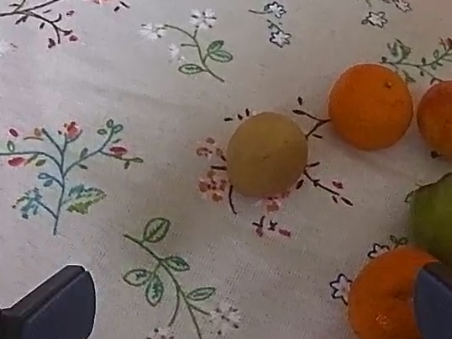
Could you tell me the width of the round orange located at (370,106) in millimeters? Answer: From the image, the width of the round orange located at (370,106) is estimated at 31 millimetres.
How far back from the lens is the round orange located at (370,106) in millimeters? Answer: Relative to the camera, the round orange located at (370,106) sits at a depth of 220 millimetres.
